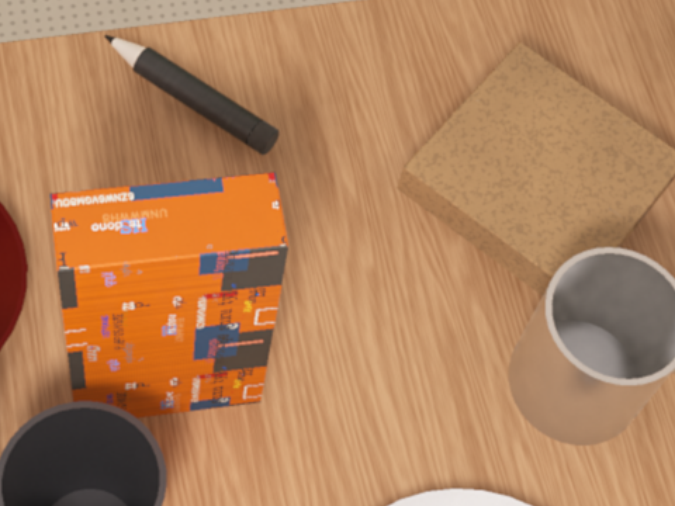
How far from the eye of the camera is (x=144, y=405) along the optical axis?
2.383 ft

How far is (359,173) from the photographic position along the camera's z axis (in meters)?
0.818

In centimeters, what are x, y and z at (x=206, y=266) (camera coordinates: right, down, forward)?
(-5.3, 0.5, 59.9)

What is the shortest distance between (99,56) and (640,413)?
1.170ft

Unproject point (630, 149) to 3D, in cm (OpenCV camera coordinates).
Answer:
(16.2, -5.7, 81.5)

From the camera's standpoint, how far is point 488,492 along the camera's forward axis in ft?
2.388

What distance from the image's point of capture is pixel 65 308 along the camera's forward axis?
61.2cm

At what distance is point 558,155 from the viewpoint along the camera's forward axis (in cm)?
80.9

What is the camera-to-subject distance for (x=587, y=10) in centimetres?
88.7

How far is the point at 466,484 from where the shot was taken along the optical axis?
74.4cm

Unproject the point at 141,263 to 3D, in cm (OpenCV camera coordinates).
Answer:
(-7.7, 0.4, 58.7)

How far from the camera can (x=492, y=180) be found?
797mm

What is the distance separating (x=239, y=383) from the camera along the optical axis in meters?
0.722
